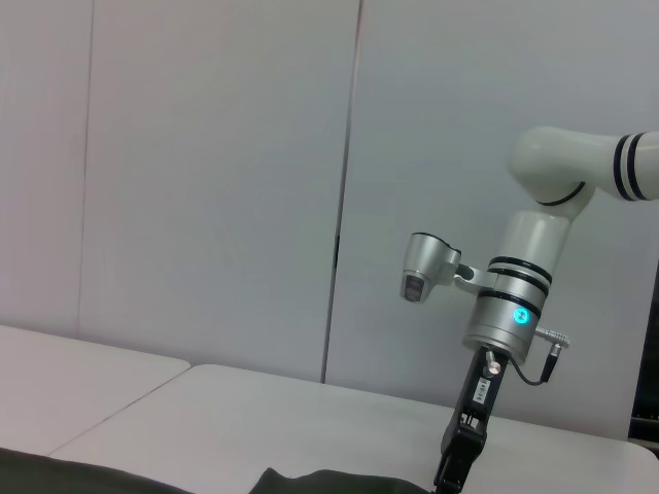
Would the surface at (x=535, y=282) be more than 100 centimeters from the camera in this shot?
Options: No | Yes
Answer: No
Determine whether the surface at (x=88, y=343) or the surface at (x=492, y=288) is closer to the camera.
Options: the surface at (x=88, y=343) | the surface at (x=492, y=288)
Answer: the surface at (x=492, y=288)
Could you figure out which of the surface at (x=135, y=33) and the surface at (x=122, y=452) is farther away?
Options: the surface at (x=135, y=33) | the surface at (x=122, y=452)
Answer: the surface at (x=135, y=33)
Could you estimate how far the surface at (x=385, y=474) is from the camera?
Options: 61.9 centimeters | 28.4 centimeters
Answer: 61.9 centimeters
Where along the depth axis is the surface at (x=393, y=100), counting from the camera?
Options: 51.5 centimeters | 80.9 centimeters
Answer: 80.9 centimeters
